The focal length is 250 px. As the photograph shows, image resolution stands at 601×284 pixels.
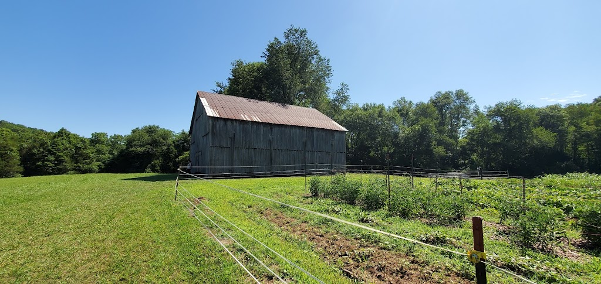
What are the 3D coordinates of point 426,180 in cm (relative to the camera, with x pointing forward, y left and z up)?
(2116, -1076, -326)

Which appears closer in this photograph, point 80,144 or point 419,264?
point 419,264

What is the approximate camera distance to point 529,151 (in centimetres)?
3934

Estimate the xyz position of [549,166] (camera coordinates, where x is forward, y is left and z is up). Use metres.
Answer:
(39.19, -39.35, -3.90)

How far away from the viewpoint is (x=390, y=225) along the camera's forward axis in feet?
20.4

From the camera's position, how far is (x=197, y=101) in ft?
88.5

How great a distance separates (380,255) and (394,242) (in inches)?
29.9

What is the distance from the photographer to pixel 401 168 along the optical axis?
146 feet

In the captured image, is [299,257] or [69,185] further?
[69,185]

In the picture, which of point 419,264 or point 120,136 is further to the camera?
point 120,136

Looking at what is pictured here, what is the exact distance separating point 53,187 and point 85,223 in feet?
43.8

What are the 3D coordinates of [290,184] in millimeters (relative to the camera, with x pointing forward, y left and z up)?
(16031, 627, -2775)

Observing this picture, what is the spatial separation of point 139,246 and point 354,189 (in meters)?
6.58

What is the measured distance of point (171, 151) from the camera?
39.8 m

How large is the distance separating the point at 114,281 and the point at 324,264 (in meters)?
3.39

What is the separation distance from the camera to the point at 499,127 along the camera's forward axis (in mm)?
41188

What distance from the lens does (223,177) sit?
71.9ft

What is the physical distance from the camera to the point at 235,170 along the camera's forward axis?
23.1m

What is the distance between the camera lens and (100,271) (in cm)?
425

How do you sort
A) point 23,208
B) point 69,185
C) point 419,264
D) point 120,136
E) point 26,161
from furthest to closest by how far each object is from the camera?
point 120,136 > point 26,161 > point 69,185 > point 23,208 > point 419,264

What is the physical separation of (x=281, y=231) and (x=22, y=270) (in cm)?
472

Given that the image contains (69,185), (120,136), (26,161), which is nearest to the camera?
(69,185)

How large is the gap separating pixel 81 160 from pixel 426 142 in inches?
2304
